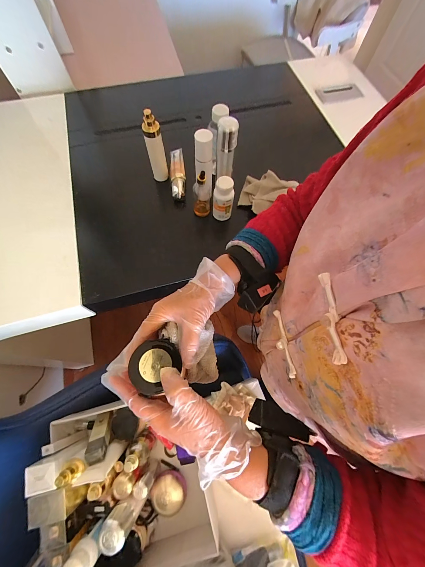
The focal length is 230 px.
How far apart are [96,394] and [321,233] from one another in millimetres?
643

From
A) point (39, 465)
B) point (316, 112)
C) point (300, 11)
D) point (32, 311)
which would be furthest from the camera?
point (300, 11)

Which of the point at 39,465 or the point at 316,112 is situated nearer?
the point at 39,465

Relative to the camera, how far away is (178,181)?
638mm

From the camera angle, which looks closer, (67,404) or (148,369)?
(148,369)

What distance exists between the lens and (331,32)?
4.450 feet

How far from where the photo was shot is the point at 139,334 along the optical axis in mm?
278

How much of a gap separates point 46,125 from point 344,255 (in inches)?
42.32

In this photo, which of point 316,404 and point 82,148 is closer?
point 316,404

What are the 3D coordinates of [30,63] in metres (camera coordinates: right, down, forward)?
(-0.566, -0.681, 0.724)

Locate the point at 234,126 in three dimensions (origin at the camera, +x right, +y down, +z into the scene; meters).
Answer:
(0.046, -0.333, 0.495)

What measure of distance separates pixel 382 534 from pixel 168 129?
961 mm

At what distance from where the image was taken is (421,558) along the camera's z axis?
0.582 ft

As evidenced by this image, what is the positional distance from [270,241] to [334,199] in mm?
109

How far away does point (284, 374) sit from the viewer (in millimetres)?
311

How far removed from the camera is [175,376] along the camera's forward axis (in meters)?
0.245

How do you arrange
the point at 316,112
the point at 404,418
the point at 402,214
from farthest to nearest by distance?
1. the point at 316,112
2. the point at 402,214
3. the point at 404,418

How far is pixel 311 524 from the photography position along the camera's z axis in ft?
0.713

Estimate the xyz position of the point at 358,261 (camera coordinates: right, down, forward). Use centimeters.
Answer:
(13.2, -2.0, 21.0)

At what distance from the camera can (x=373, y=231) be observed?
197 millimetres

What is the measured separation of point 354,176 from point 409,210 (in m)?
0.064

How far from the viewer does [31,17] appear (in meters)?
0.611

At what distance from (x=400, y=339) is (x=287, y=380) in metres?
0.168
